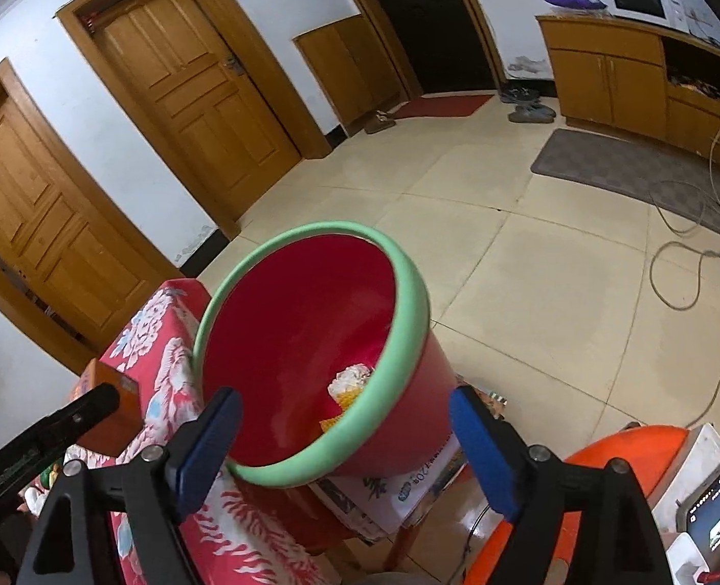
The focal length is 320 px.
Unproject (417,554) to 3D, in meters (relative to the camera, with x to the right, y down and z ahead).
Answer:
(0.124, 0.518, 0.458)

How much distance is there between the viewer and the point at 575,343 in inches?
23.90

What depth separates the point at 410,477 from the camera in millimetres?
351

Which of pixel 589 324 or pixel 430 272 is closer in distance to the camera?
pixel 589 324

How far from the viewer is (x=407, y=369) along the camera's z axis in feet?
0.58

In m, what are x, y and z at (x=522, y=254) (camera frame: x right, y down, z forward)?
(0.484, -0.117, 0.843)

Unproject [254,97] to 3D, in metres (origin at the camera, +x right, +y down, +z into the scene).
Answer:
(-0.736, -1.421, 1.865)

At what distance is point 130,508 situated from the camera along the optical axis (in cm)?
4.5

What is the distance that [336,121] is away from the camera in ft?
6.85

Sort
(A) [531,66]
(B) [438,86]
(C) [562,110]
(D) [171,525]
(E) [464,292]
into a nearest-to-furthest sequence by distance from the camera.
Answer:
1. (D) [171,525]
2. (E) [464,292]
3. (C) [562,110]
4. (A) [531,66]
5. (B) [438,86]

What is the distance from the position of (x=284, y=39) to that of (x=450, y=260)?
1.89 meters

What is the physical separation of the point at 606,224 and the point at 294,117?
78.64 inches

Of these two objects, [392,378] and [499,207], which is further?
[499,207]

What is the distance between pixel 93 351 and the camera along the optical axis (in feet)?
5.12

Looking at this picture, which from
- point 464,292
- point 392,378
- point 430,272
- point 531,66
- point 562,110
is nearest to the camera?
point 392,378

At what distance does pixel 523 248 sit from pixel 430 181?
60.3 cm

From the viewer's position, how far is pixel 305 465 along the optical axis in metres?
0.16

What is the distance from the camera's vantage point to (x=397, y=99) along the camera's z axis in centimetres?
230.8

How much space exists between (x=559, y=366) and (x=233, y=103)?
2.31 meters

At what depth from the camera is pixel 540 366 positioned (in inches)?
24.48

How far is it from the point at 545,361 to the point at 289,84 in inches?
82.74

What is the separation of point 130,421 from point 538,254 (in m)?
0.97

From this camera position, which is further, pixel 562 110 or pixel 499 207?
pixel 562 110
